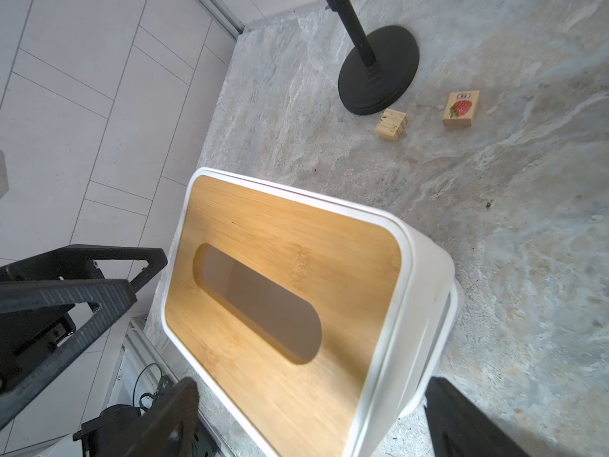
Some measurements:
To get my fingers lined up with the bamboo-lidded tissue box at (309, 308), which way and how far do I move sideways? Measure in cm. left: 0.2 centimeters
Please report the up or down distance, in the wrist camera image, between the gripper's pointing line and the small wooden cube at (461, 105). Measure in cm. up: 8.8 centimeters
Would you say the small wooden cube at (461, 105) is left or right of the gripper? right
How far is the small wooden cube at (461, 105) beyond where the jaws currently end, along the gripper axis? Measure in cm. approx. 25.9 centimeters
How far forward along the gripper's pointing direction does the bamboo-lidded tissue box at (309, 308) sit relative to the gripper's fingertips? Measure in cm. approx. 4.2 centimeters
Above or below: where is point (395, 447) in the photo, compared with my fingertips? below
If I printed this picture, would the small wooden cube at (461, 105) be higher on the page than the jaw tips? yes
